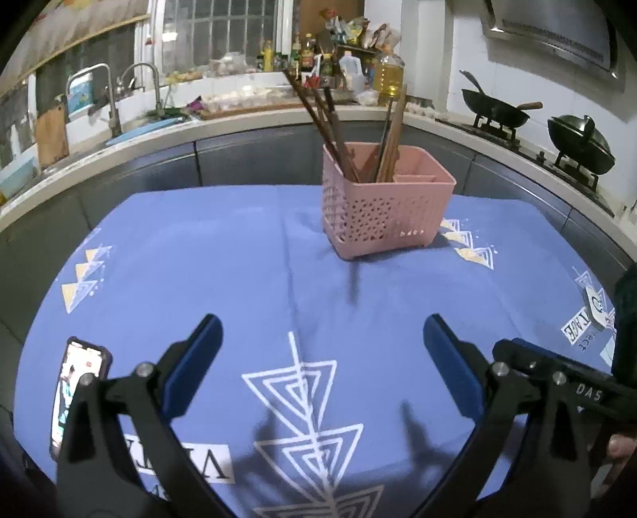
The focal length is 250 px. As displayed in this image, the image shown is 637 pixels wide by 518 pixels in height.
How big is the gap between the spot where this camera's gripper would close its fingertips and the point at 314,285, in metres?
0.141

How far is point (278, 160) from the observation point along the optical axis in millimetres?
721

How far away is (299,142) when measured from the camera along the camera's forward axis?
72.4 centimetres

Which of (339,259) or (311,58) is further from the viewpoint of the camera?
(311,58)

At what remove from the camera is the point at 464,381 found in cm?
6.6

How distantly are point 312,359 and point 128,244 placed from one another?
12.97 inches

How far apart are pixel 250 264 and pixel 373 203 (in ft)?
0.524

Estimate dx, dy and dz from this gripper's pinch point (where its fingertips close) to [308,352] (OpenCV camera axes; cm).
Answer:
(-1.2, 5.5, 7.9)

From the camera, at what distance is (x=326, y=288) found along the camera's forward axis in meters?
0.268

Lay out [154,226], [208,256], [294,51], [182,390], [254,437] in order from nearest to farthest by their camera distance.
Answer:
[182,390] → [254,437] → [208,256] → [154,226] → [294,51]

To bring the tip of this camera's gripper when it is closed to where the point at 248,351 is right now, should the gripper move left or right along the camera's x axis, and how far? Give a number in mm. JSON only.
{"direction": "left", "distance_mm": 67}

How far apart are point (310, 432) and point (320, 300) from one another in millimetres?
136

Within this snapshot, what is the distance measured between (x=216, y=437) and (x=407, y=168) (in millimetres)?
407

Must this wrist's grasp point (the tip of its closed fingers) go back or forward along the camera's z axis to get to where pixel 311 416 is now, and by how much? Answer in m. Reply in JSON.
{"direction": "forward", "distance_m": 0.034}

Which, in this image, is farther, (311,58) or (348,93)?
(311,58)

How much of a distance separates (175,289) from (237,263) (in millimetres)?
83

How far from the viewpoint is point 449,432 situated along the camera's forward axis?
0.150 m

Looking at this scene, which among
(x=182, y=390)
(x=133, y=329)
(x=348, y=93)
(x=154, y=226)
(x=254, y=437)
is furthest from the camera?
(x=348, y=93)

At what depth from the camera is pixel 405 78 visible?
3.432ft

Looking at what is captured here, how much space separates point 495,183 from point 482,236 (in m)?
0.401

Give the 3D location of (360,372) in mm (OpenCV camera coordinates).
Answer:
(34, 106, 198)

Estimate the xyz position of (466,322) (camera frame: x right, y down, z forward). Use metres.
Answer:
(0.165, 0.080, 0.240)

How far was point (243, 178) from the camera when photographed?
690 millimetres

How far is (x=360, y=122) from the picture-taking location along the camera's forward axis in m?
0.802

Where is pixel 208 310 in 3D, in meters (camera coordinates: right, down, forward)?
(-0.118, 0.060, 0.232)

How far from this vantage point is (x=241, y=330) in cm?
21.9

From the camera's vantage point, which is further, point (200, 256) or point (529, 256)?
point (529, 256)
